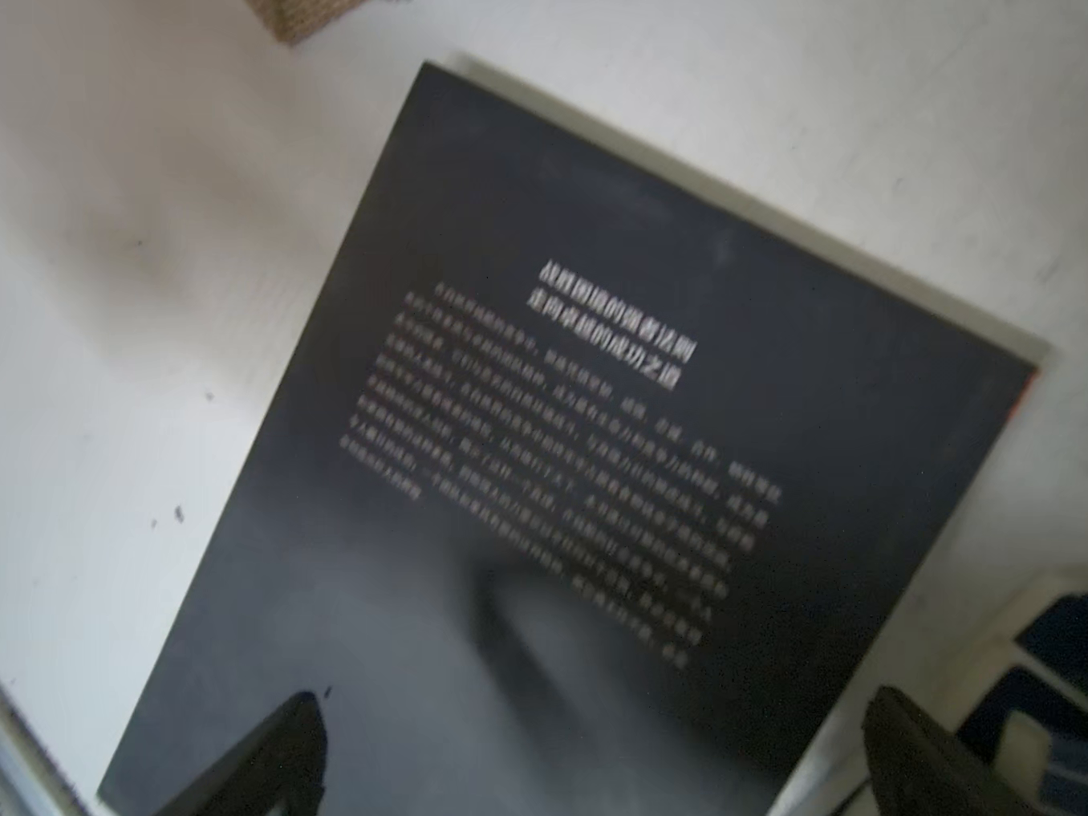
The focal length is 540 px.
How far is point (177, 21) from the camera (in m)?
0.169
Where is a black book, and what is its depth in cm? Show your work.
Position in the image: (635, 224)
Edges: (262, 424), (832, 706)
Span in the image = √((832 − 262)² + (706 − 424)²) = 636 px
Real span ≈ 15.3 cm
Distance from the camera = focal length × real span / span in the image = 540 × 15.3 / 636 = 13.0 cm
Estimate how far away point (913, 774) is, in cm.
7.6
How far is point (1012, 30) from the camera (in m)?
0.112
